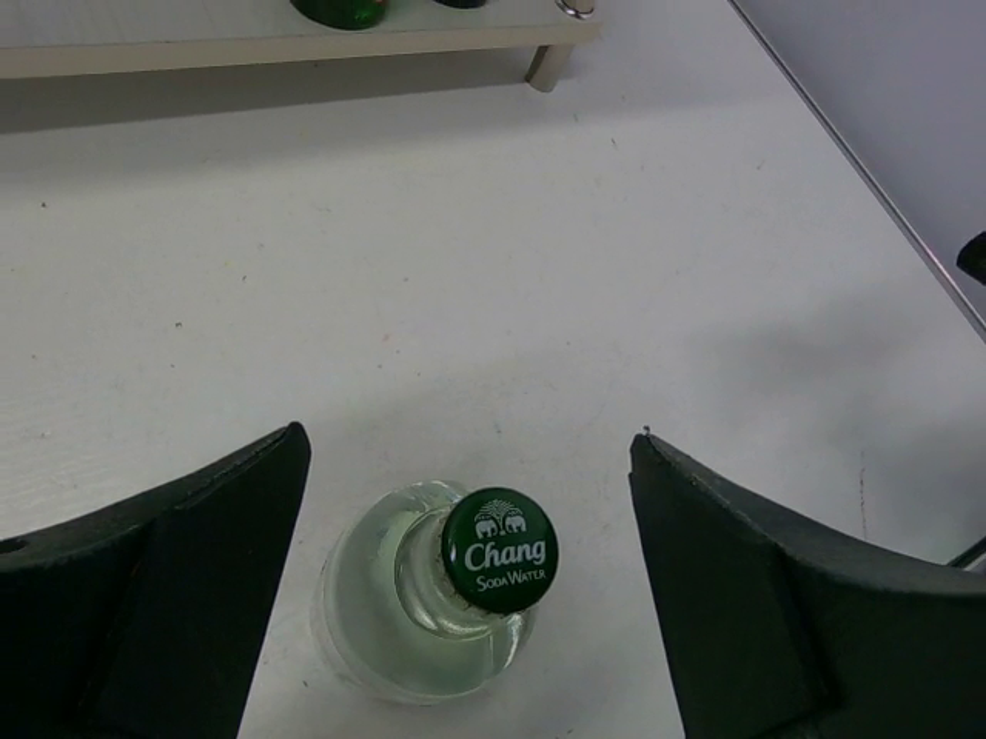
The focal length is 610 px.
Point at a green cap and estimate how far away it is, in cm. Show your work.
Pixel: (498, 535)
Edge pixels: (499, 488), (499, 611)
Apparent span = 611 - 488 = 123 px
Physical span: about 2.6 cm
Depth = focal length * physical span / apparent span = 610 * 2.6 / 123 = 12.9 cm
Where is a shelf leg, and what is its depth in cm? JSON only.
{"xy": [549, 62], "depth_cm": 45.0}
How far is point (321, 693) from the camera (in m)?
0.250
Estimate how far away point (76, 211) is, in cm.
30.7
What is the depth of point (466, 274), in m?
0.369
